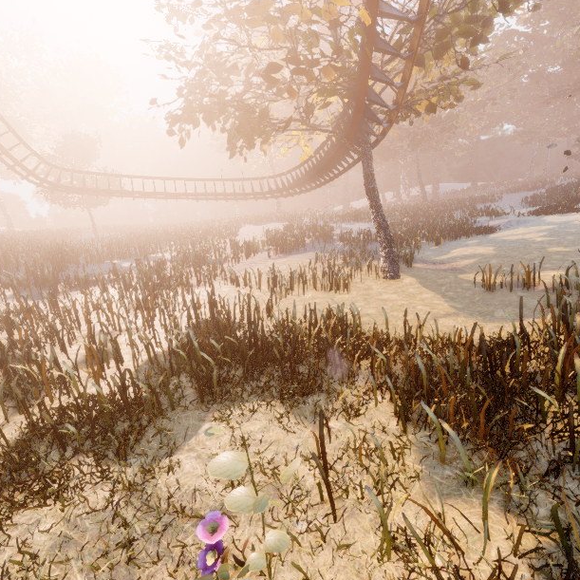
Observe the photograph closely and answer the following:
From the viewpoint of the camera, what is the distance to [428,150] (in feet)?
187

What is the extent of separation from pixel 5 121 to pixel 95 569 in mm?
28391

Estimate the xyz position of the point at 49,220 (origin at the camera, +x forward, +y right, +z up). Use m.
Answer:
(74.45, -58.20, 16.72)

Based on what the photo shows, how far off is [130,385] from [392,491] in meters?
6.07

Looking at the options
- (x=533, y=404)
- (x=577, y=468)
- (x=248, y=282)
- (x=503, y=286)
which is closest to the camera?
(x=577, y=468)

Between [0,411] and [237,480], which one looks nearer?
[237,480]

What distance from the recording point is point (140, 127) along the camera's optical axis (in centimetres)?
7878

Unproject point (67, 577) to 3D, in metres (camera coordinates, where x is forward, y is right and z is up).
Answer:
(3.94, -2.90, -3.76)

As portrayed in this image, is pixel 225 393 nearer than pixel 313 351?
Yes

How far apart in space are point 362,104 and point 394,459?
1156 centimetres

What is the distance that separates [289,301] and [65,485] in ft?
29.9

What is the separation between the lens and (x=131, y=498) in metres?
4.95

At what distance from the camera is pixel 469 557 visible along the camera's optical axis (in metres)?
3.24

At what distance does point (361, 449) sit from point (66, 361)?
888cm

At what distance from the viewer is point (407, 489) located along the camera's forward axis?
4.59 metres

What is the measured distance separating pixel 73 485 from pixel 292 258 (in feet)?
53.5

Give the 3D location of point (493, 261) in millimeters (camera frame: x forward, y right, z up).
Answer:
(15490, 10413, 1442)

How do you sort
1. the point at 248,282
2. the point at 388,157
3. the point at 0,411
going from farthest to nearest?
the point at 388,157, the point at 248,282, the point at 0,411

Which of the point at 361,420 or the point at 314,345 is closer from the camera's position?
the point at 361,420

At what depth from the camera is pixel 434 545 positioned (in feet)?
12.0

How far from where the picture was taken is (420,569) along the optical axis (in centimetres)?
344

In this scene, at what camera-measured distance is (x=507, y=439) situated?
5.06 meters

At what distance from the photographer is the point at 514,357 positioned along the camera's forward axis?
21.5 ft
